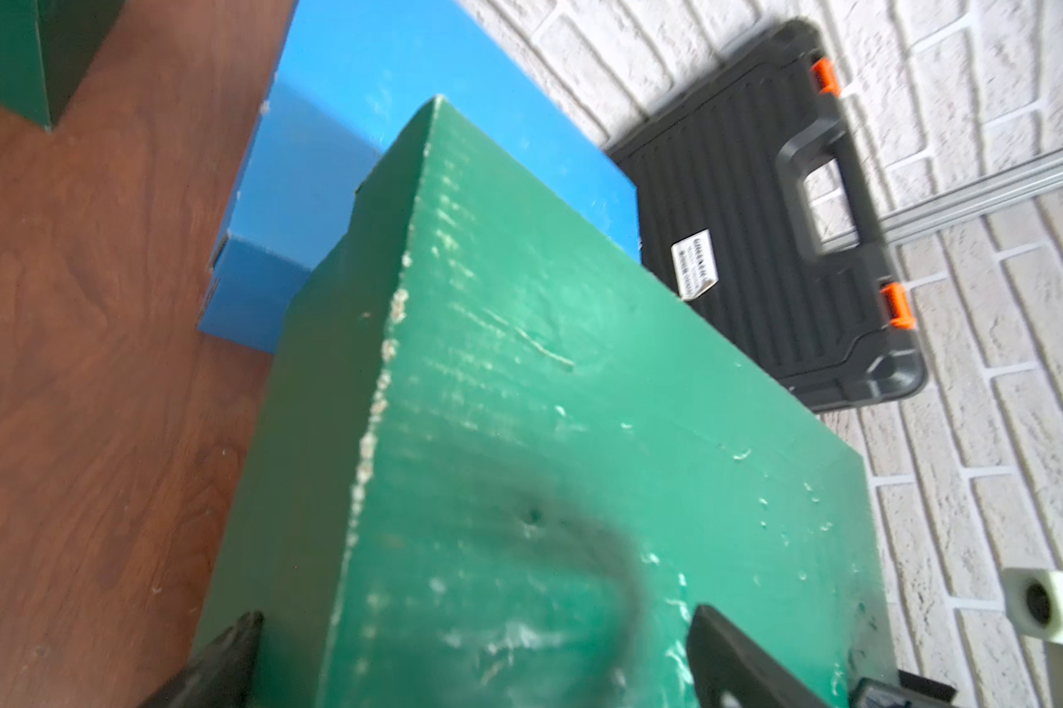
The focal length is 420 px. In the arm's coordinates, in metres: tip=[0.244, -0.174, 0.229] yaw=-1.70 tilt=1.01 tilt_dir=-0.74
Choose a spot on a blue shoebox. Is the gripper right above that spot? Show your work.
Blue shoebox: pixel (377, 51)
Where the gripper would land: (485, 617)
Error right in the image ≈ 0.007 m (measured parallel to the ground, though from here the point appears left of the landing spot)
Error up in the image ≈ 0.272 m
Image right, in the arm's axes = (cos(yaw), sin(yaw)) = (cos(-1.70), sin(-1.70)) = (-0.129, -0.992)
Image up, in the arm's axes = (-sin(yaw), cos(yaw)) = (0.992, -0.129)
Move = error right × image right + error up × image up = 0.007 × (-0.129, -0.992) + 0.272 × (0.992, -0.129) = (0.269, -0.042) m
Target = tip + move = (0.244, -0.174) + (0.269, -0.042) = (0.513, -0.216) m
Distance to move = √(0.269² + (-0.042)²) = 0.272 m
Lined up (within 0.02 m)? 0.272 ≥ 0.02, so no
